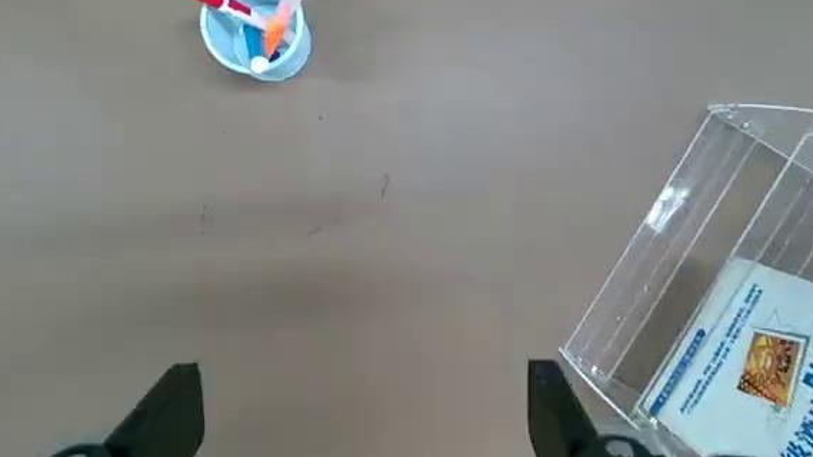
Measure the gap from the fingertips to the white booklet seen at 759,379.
Straight-line range from the fingertips to the white booklet seen at 759,379: 429 millimetres.
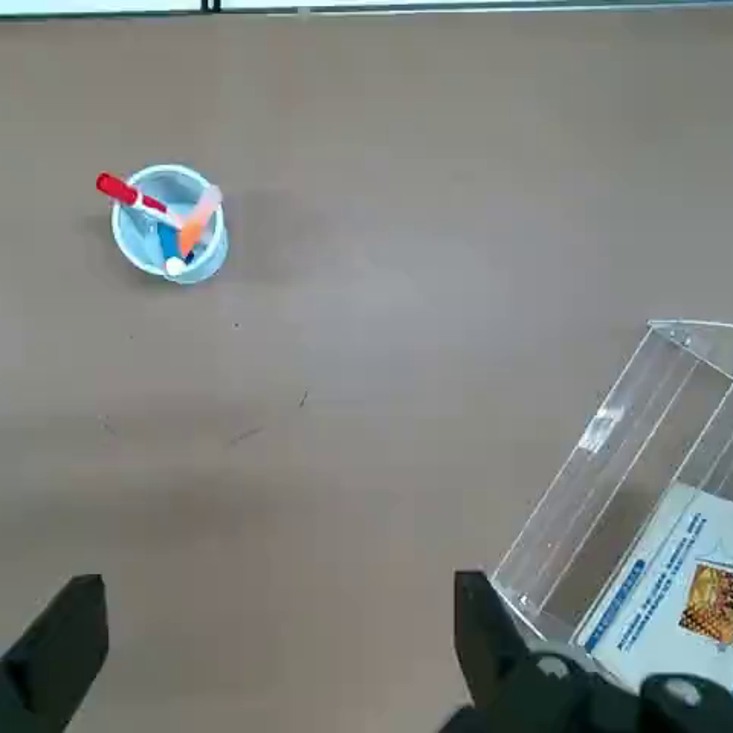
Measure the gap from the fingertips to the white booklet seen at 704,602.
Straight-line range from the fingertips to the white booklet seen at 704,602: 437 millimetres.
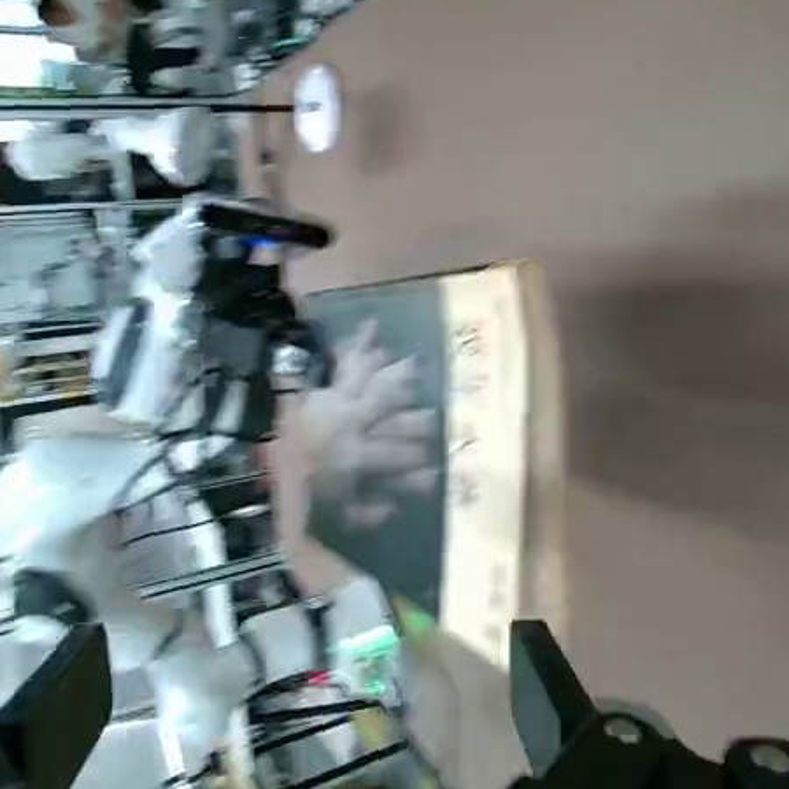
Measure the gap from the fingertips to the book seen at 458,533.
Straight-line range from the fingertips to the book seen at 458,533: 145 millimetres.
